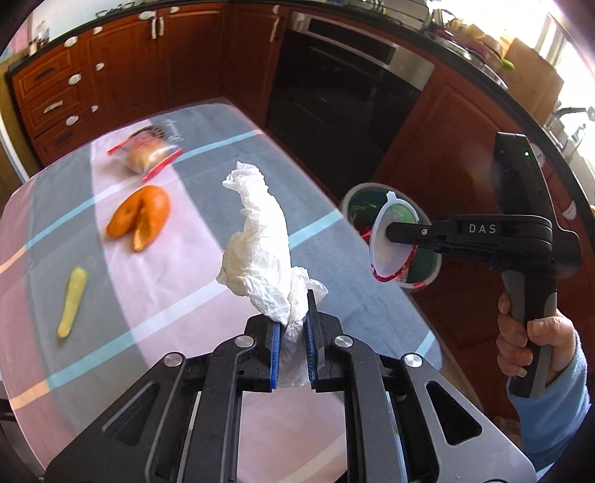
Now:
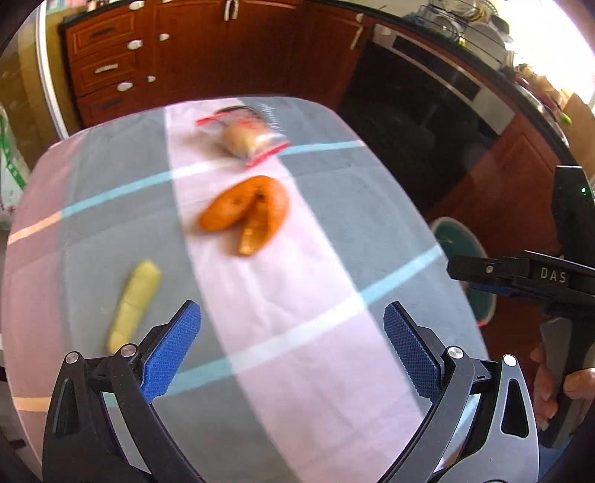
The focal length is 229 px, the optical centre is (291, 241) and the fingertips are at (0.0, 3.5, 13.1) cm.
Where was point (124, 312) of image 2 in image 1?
[67, 307]
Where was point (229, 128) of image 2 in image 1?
[130, 152]
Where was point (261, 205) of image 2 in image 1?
[143, 209]
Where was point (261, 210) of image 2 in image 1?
[143, 213]
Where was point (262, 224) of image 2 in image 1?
[145, 224]
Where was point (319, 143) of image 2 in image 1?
[213, 143]
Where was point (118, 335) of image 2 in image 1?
[64, 324]
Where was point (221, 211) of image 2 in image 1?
[119, 221]
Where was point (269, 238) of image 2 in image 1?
[154, 234]
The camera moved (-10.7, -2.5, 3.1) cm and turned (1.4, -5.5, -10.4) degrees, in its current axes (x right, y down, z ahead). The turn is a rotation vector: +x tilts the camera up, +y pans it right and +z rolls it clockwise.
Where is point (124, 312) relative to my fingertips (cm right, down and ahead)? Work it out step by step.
Match in image 1: (67, 307)
Lens distortion: too large to triangulate
Depth: about 14.6 cm
Right of the camera: about -13.8 cm
Down from the camera: about 5.9 cm
From the fingertips = (right, down, depth) - fingertips = (-13.8, 5.9, 14.6) - (0.0, 3.5, 13.1) = (-13.8, 2.4, 1.5) cm
Would the fingertips close on that exact spot? no
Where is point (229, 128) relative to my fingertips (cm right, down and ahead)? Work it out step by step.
Match in image 1: (130, 152)
Lens distortion: too large to triangulate
Depth: about 24.3 cm
Right of the camera: about -7.4 cm
Down from the camera: about -13.5 cm
From the fingertips = (right, down, depth) - fingertips = (-7.4, -13.5, 24.3) - (0.0, 3.5, 13.1) = (-7.4, -17.0, 11.2) cm
Would the fingertips close on that exact spot? no
